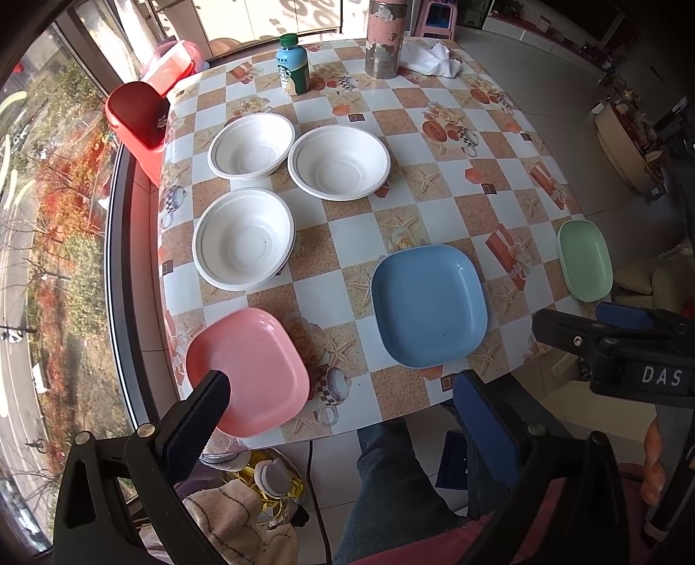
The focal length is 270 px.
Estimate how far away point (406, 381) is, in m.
0.304
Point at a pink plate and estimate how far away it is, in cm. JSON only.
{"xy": [247, 344], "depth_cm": 30.8}
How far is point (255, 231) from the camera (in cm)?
33.5
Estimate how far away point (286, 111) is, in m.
0.374
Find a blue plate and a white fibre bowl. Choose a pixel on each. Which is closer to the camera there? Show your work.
Blue plate: at (430, 310), depth ≈ 31.6 cm
White fibre bowl: at (334, 161), depth ≈ 35.4 cm
Compare the depths: 31.6 < 35.4
Closer: blue plate
